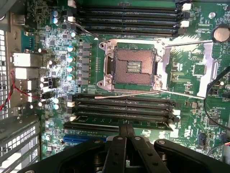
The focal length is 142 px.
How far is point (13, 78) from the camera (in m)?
0.189
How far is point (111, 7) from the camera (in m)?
0.195
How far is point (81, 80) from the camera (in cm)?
21.2
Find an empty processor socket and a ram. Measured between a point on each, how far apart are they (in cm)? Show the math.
Empty processor socket: at (133, 67), depth ≈ 20.3 cm
Ram: at (107, 123), depth ≈ 19.1 cm
Difference in the image plane ≈ 8.6 cm
Depth difference = 20.3 − 19.1 = 1.2 cm
Distance = √(difference in the image plane² + depth difference²) = √(8.6² + 1.2²) = 8.7 cm
